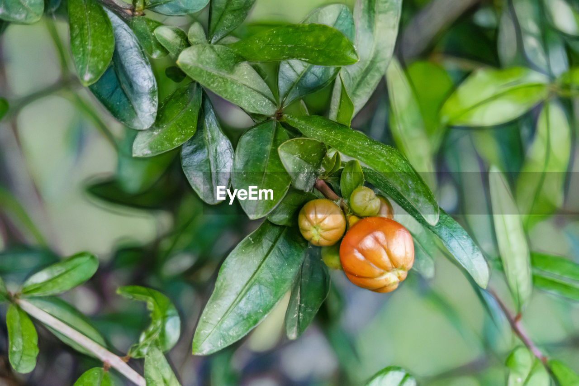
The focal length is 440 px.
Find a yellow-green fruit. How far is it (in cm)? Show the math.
Position in the image: (321, 222)
Opposite edges: (303, 206), (340, 238)
Size in pixels = sqrt((340 - 303)**2 + (238 - 206)**2) = 49 px
Real size ~ 1.2 cm
Distance from the camera = focal length * real size / size in pixels = 440 * 1.2 / 49 = 10.8 cm
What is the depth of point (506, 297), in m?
0.148
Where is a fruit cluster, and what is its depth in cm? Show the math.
Position in the image: (362, 239)
Opposite edges: (307, 202), (406, 271)
Size in pixels = sqrt((406 - 307)**2 + (271 - 202)**2) = 121 px
Real size ~ 2.8 cm
Distance from the camera = focal length * real size / size in pixels = 440 * 2.8 / 121 = 10.2 cm
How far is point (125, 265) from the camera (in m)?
0.132
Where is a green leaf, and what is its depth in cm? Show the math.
Position in the image: (376, 160)
Opposite edges: (287, 115), (437, 207)
Size in pixels = sqrt((437 - 287)**2 + (207 - 115)**2) = 176 px
Real size ~ 3.9 cm
Distance from the camera = focal length * real size / size in pixels = 440 * 3.9 / 176 = 9.8 cm
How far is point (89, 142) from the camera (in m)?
0.129
